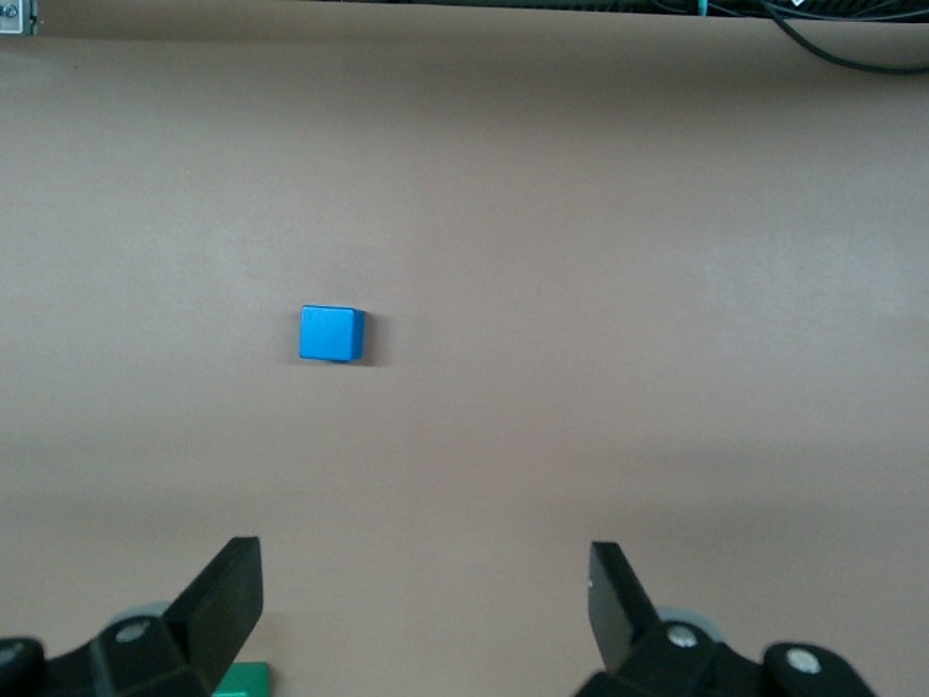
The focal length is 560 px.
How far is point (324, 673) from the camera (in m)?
0.58
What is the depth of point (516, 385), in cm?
56.4
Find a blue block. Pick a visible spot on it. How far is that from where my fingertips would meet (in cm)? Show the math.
Where the fingertips would meet: at (431, 555), depth ≈ 16.4 cm
Blue block: at (330, 330), depth ≈ 51.7 cm
Ahead = object depth − fingertip depth = 51.7 − 16.4 = 35.3 cm
Right of the fingertips ≈ -11.6 cm
Down from the fingertips ≈ -7.9 cm
Distance = √(ahead² + right² + down²) = √(35.3² + (-11.6)² + (-7.9)²) = 38.0 cm
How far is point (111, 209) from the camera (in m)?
0.57
